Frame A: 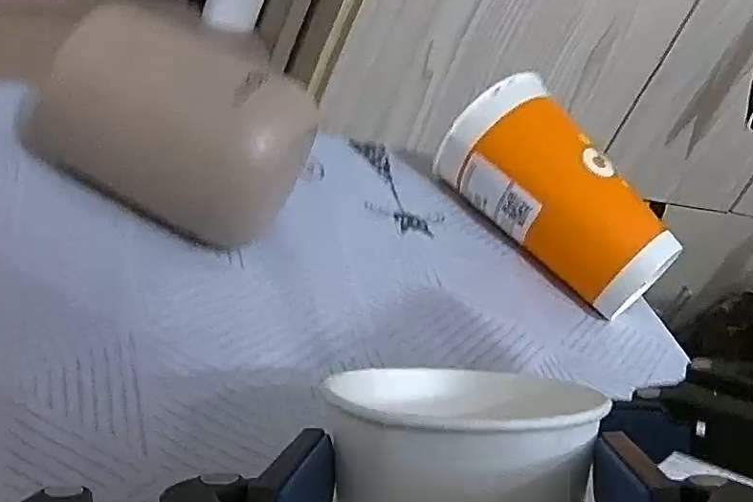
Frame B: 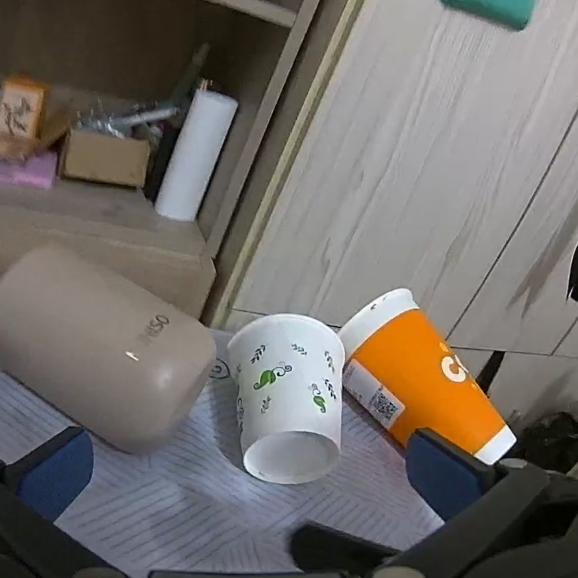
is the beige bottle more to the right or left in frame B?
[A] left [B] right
[A] left
